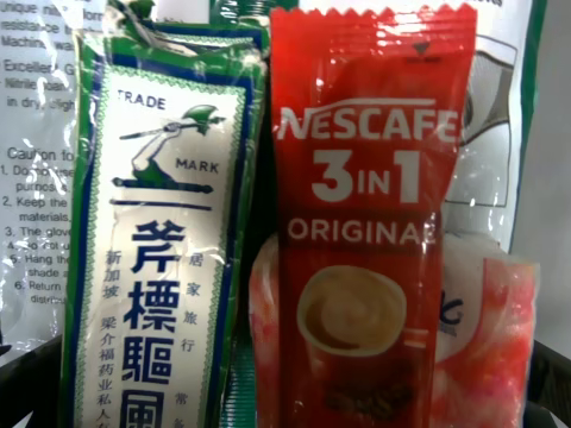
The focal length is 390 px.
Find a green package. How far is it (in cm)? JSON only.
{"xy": [171, 101], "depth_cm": 6.2}
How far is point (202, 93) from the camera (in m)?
0.062
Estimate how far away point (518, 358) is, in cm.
6.9
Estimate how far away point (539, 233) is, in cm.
10.9
